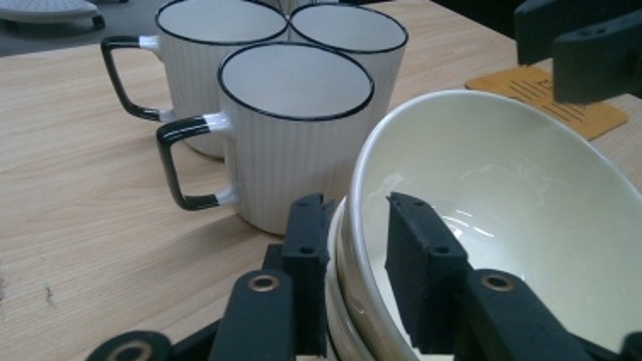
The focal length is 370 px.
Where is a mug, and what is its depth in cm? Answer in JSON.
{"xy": [297, 89], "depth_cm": 24.6}
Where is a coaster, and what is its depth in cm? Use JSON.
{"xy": [521, 82], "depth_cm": 44.8}
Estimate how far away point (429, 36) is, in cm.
52.5
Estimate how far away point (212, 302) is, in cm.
21.0
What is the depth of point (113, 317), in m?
0.197
